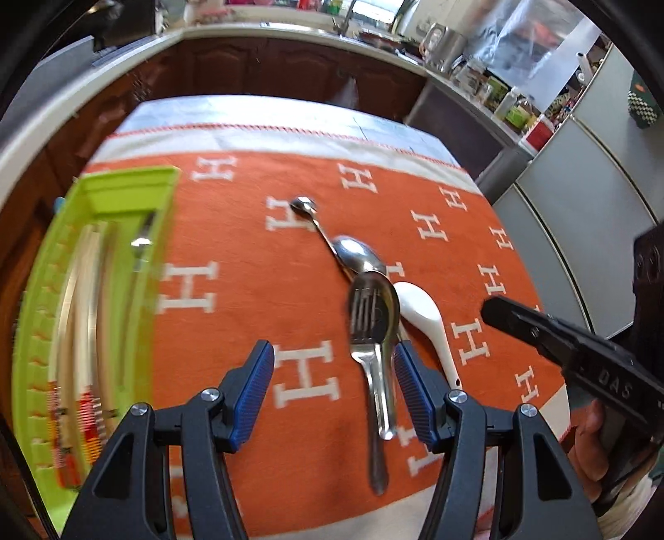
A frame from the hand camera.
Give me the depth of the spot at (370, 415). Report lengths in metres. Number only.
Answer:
0.170
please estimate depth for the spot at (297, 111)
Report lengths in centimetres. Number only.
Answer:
37.7
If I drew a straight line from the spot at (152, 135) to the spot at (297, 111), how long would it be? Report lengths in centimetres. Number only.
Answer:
25.0
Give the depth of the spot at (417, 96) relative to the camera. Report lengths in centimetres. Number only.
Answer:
95.5
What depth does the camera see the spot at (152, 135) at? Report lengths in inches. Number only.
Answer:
9.8
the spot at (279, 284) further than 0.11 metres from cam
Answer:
yes
